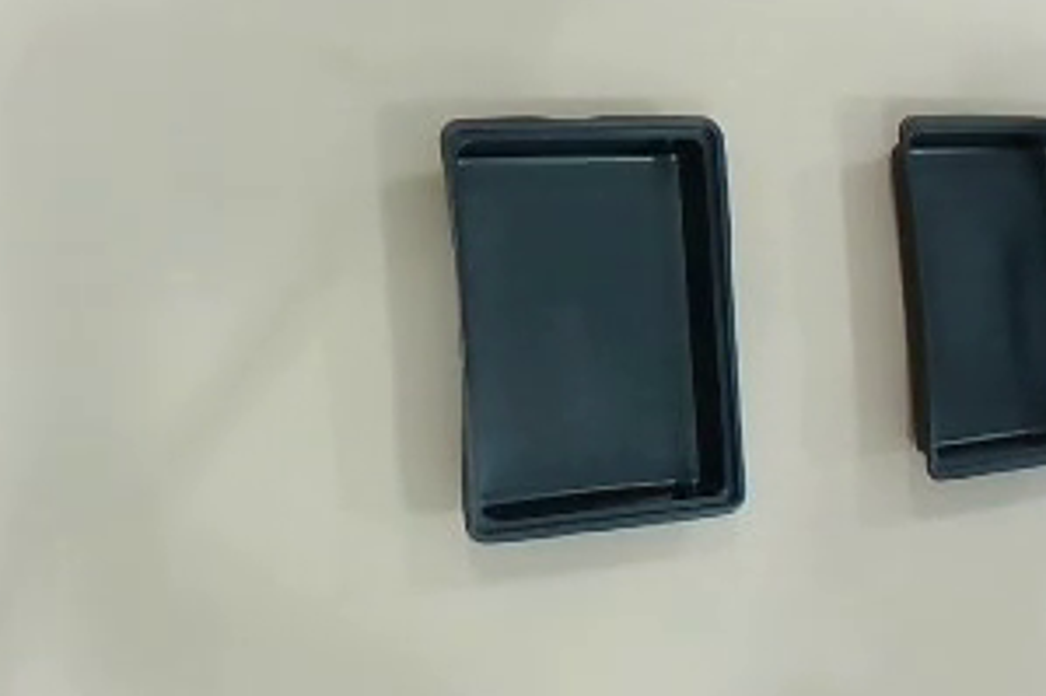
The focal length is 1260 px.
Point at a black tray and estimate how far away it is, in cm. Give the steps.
Position in the image: (592, 222)
Opposite edges: (581, 120), (605, 525)
Apparent span = √((605 - 581)² + (525 - 120)²) = 406 px
Real span ≈ 18.9 cm
Distance from the camera = focal length · real span / apparent span = 1260 · 18.9 / 406 = 58.7 cm
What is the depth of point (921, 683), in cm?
67.2
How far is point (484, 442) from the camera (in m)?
0.592
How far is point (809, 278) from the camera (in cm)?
63.5
